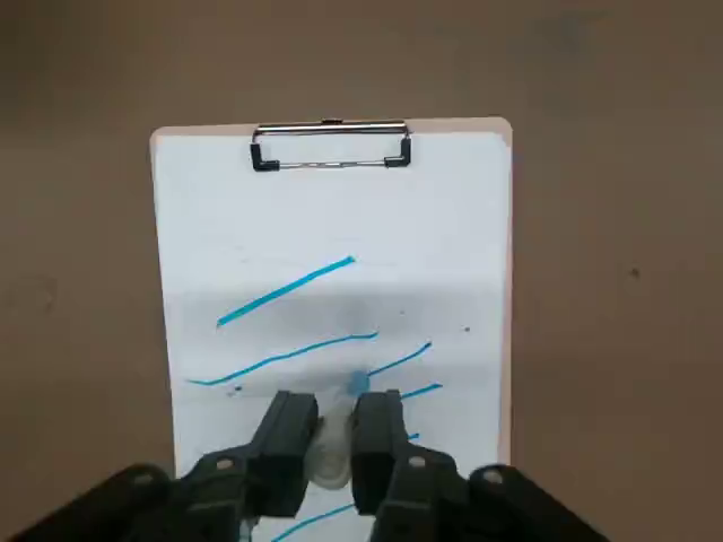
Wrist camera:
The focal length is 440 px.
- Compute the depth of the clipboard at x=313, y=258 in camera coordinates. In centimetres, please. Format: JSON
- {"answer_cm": 27.4}
